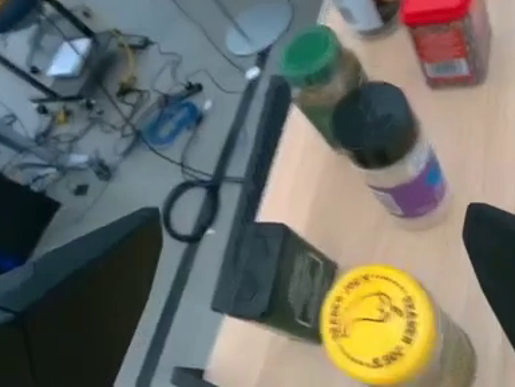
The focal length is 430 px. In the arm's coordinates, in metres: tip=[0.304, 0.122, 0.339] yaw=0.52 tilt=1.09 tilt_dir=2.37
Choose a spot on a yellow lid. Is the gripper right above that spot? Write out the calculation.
Yellow lid: pixel (379, 332)
Where the gripper would land: (412, 321)
Offset right in the picture ≈ -0.014 m
Offset up in the picture ≈ -0.001 m
Picture right, in the arm's axes = (cos(yaw), sin(yaw)) = (cos(0.52), sin(0.52)) = (0.868, 0.497)
Picture up, in the arm's axes = (-sin(yaw), cos(yaw)) = (-0.497, 0.868)
Move = offset right · picture right + offset up · picture up = -0.014 · (0.868, 0.497) + (-0.001) · (-0.497, 0.868) = (-0.012, -0.008) m
Goal = tip + move = (0.304, 0.122) + (-0.012, -0.008) = (0.292, 0.114) m
Length of the move = √((-0.012)² + (-0.008)²) = 0.014 m
Lined up (within 0.02 m)? 0.014 < 0.02, so yes
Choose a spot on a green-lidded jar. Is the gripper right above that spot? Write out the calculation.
Green-lidded jar: pixel (323, 71)
Where the gripper would land: (412, 321)
Offset right in the picture ≈ -0.026 m
Offset up in the picture ≈ 0.159 m
Picture right, in the arm's axes = (cos(yaw), sin(yaw)) = (cos(0.52), sin(0.52)) = (0.868, 0.497)
Picture up, in the arm's axes = (-sin(yaw), cos(yaw)) = (-0.497, 0.868)
Move = offset right · picture right + offset up · picture up = -0.026 · (0.868, 0.497) + 0.159 · (-0.497, 0.868) = (-0.102, 0.125) m
Goal = tip + move = (0.304, 0.122) + (-0.102, 0.125) = (0.202, 0.247) m
Length of the move = √((-0.102)² + 0.125²) = 0.161 m
Lined up (within 0.02 m)? 0.161 ≥ 0.02, so no
